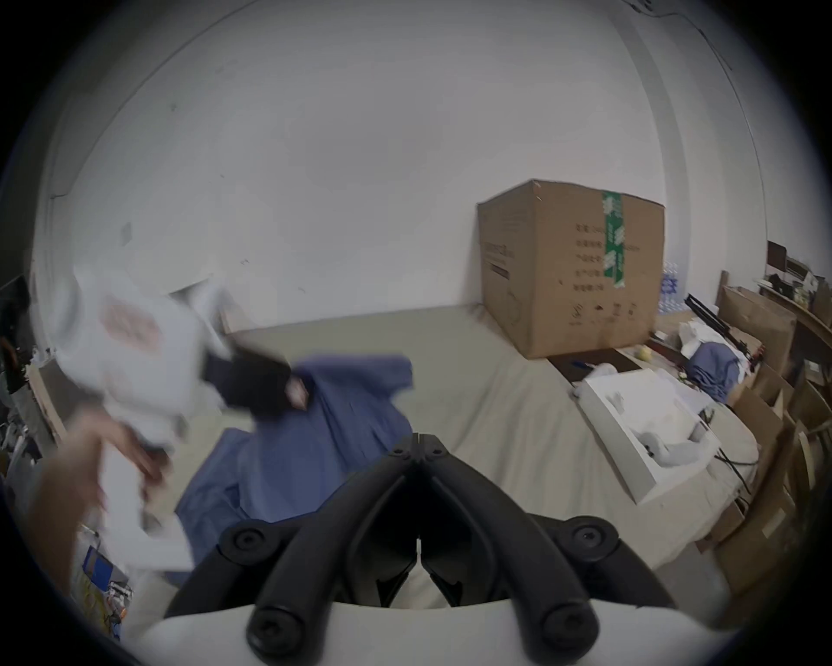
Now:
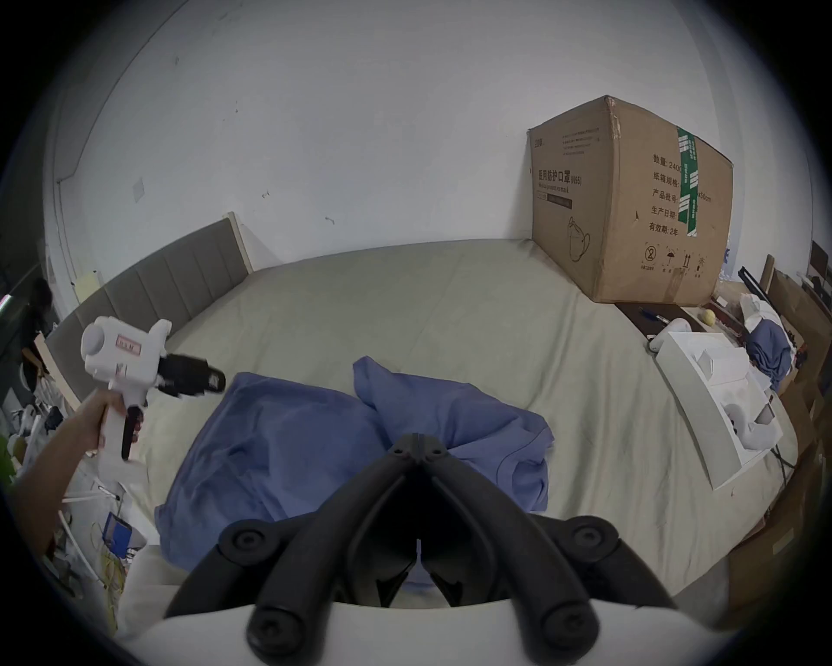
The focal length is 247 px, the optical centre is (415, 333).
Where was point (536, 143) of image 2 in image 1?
[482, 217]
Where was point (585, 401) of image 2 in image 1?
[502, 445]
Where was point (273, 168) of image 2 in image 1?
[253, 236]
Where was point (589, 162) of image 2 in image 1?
[519, 239]
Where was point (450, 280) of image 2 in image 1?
[403, 349]
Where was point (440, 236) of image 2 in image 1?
[399, 305]
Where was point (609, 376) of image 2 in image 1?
[528, 423]
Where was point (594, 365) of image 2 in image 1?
[515, 416]
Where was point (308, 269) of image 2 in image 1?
[282, 335]
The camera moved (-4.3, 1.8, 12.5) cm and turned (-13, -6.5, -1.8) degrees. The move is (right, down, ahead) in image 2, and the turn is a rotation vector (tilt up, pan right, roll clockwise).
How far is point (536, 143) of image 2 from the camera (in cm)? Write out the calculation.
In image 1: (482, 217)
Lens distortion: too large to triangulate
Depth ≈ 70.1 cm
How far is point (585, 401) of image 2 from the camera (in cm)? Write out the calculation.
In image 1: (502, 445)
Lens distortion: too large to triangulate
Depth ≈ 28.9 cm
